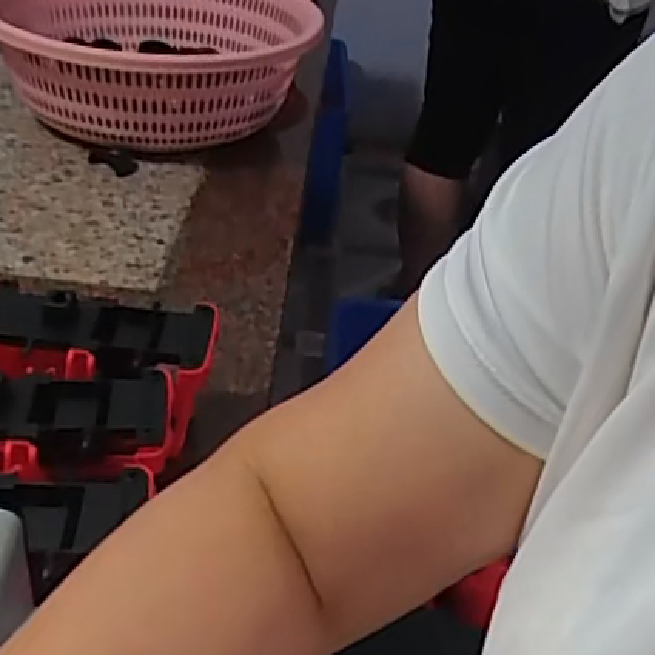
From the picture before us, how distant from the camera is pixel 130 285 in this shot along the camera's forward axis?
2.618 feet

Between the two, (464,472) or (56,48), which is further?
(56,48)

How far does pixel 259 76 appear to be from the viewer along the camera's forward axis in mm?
964

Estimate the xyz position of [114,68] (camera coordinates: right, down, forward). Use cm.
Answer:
(-21.1, -25.7, 88.6)

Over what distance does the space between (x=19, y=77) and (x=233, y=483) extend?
0.817m

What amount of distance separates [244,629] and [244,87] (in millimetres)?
766

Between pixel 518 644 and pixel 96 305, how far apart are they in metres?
0.417

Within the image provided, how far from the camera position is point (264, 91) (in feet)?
3.298

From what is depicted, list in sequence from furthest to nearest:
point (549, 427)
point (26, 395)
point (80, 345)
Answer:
point (80, 345), point (26, 395), point (549, 427)

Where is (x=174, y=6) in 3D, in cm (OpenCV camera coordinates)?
(-20.6, -43.4, 120.5)

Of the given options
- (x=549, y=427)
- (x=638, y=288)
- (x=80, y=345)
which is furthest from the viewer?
(x=80, y=345)

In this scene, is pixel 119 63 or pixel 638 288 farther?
pixel 119 63

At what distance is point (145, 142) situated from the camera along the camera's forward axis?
985 mm

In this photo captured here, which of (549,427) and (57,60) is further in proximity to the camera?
(57,60)

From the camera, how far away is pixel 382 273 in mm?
2136

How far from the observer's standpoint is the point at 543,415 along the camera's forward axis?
25.7cm

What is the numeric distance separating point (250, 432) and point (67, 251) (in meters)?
0.549

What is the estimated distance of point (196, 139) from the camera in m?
1.001

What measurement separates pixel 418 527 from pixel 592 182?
0.122 metres

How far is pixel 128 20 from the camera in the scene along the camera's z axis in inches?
47.59

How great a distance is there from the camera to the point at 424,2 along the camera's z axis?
2.799m

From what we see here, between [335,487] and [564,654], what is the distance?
9.5 centimetres

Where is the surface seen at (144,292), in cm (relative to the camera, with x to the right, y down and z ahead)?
(-16.2, -3.1, 79.1)
